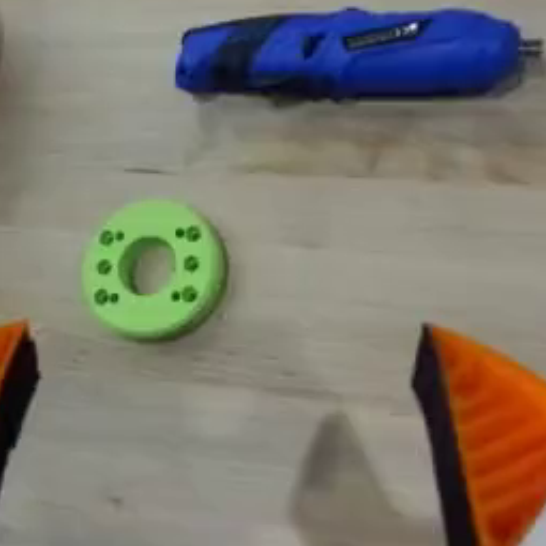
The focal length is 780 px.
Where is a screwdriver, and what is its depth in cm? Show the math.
Pixel: (352, 56)
Endpoints: (178, 54), (525, 54)
Size in pixels = 525 - 178 = 347 px
True size: about 20.6 cm
Depth = focal length * true size / size in pixels = 780 * 20.6 / 347 = 46.3 cm
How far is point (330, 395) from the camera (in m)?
0.45
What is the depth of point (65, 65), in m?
0.56
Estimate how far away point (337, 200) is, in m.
0.48
